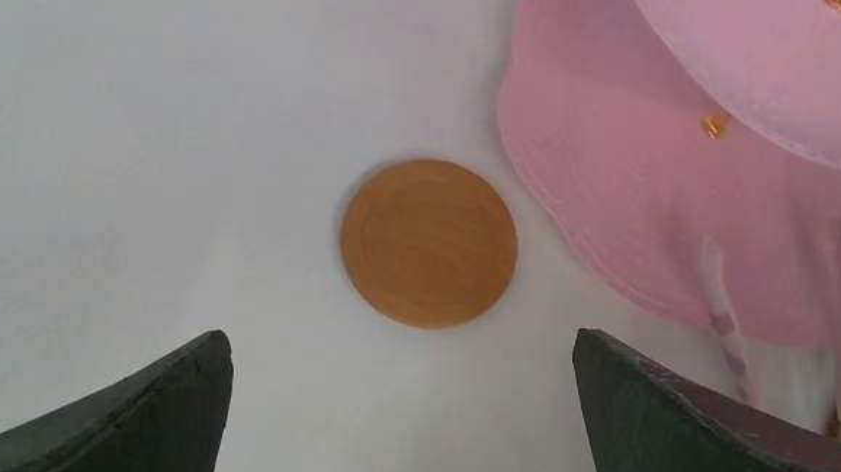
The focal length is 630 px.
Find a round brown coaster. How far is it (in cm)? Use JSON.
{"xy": [429, 241], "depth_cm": 31.6}
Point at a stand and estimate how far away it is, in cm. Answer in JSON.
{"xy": [721, 209], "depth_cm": 33.9}
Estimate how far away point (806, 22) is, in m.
0.26
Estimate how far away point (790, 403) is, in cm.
31.5
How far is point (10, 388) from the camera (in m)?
0.28
